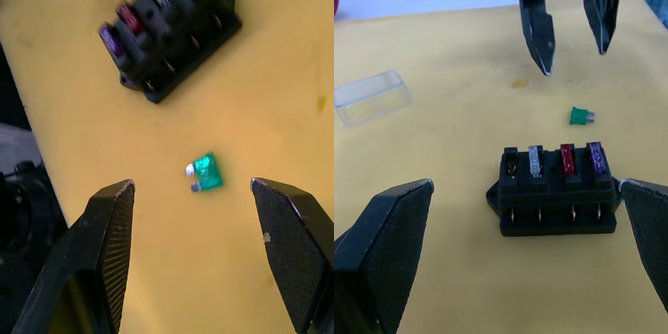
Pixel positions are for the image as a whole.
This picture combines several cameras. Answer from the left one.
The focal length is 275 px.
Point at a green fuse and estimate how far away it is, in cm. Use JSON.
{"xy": [205, 172], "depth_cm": 13.8}
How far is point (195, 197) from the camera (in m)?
0.146
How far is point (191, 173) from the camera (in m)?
0.147
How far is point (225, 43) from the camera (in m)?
0.147
